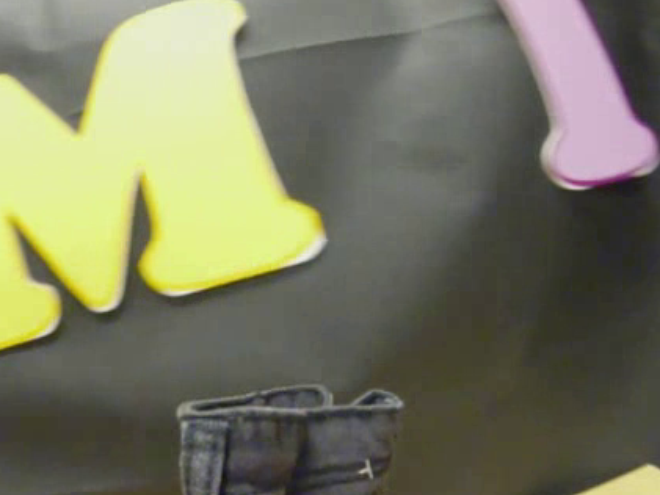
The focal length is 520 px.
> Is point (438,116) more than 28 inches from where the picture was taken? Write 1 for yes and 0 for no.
0
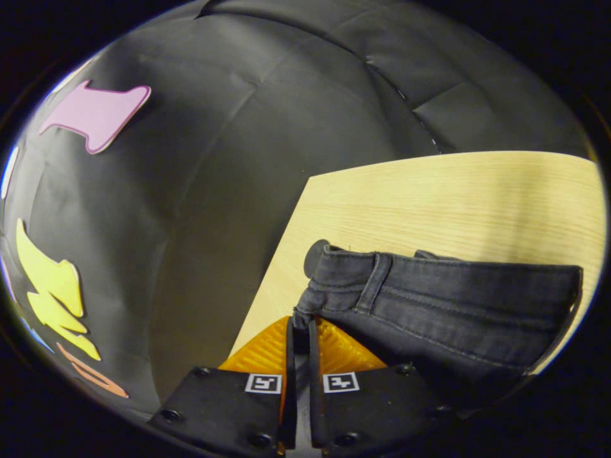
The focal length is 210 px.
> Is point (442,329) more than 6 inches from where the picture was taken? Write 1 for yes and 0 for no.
0
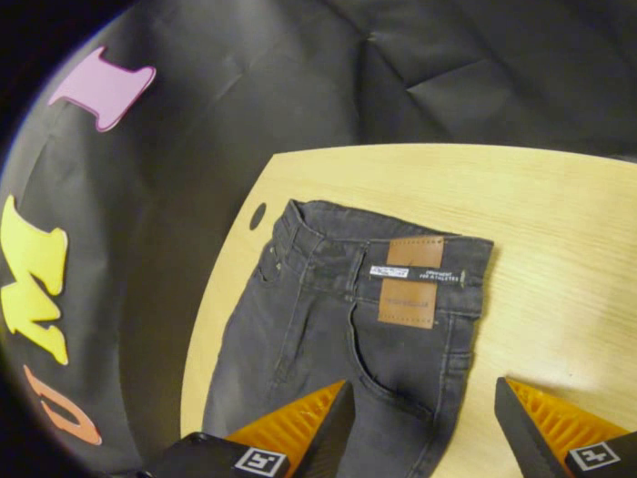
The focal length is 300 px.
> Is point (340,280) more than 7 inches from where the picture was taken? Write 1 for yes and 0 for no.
1
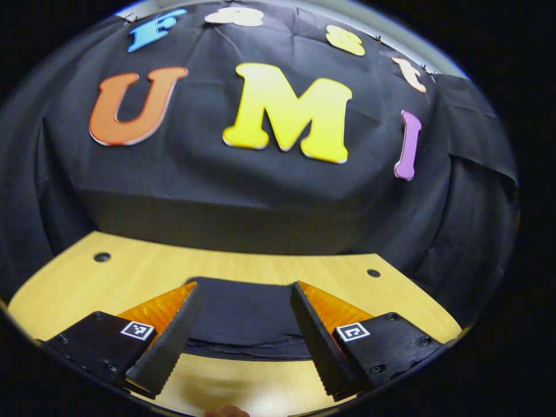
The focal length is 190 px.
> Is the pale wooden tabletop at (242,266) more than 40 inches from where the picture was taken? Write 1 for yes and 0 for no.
0
